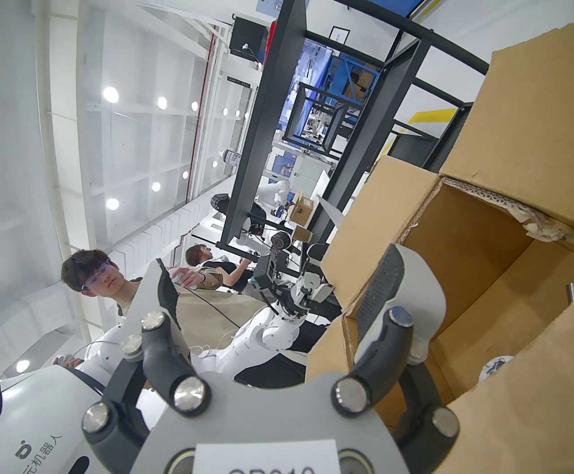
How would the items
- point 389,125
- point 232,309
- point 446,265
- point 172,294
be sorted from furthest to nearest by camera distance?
point 232,309
point 389,125
point 446,265
point 172,294

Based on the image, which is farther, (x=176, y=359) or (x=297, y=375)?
(x=297, y=375)

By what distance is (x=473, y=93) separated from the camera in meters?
1.268

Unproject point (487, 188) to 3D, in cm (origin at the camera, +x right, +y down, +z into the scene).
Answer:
(16.7, -4.0, 16.4)

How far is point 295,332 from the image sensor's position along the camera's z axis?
503 millimetres

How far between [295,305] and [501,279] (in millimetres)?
333

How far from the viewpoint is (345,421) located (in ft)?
0.173

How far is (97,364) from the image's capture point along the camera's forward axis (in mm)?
427

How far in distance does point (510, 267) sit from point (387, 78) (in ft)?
2.302

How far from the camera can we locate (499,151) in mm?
157

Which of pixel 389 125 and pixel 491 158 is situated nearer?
pixel 491 158

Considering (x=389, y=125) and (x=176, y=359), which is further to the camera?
(x=389, y=125)

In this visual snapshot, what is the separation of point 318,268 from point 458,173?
314 millimetres

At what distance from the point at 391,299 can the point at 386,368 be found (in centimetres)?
2.3

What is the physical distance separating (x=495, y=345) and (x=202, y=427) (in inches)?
13.72

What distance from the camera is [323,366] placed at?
30.7 cm

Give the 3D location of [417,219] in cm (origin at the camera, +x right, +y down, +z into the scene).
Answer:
(15.5, -2.0, 24.2)

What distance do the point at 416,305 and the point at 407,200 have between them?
21.3 centimetres

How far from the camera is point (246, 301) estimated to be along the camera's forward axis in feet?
3.080

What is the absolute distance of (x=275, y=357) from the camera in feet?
2.771

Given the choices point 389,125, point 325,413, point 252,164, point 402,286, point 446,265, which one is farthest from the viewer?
point 252,164

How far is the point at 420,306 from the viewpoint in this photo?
76 millimetres

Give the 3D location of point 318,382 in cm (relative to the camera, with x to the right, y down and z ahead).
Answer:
(1.1, 4.1, 6.1)
